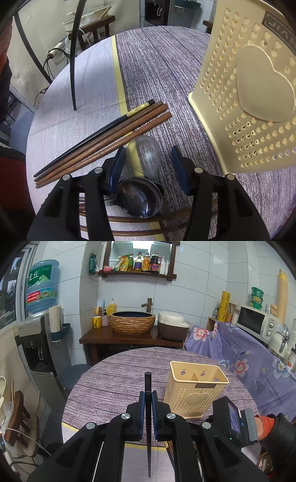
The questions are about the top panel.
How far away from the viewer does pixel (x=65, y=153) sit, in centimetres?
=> Approx. 11.8 centimetres.
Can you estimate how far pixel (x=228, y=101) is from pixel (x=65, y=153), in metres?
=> Approx. 0.197 metres.
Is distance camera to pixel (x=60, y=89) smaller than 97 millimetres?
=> No.
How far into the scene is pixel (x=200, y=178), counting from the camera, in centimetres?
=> Approx. 6.4 centimetres.
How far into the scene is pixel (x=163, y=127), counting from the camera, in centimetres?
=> Approx. 13.9 centimetres.
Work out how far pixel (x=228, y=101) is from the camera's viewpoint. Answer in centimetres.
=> Approx. 8.6 centimetres.
